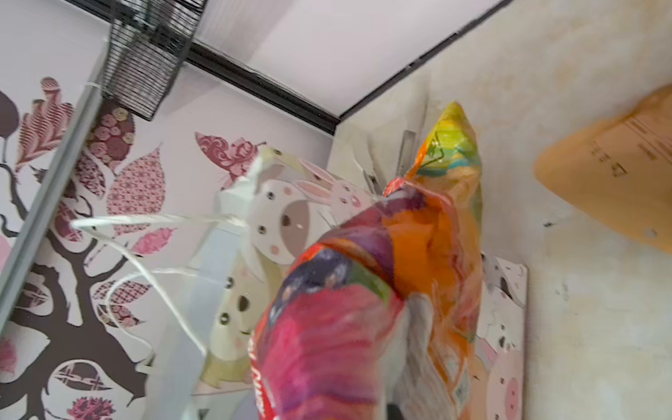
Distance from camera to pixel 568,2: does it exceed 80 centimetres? No
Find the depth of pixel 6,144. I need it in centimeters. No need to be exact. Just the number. 70
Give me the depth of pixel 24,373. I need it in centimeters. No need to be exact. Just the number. 67
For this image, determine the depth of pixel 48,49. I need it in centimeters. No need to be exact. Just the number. 74
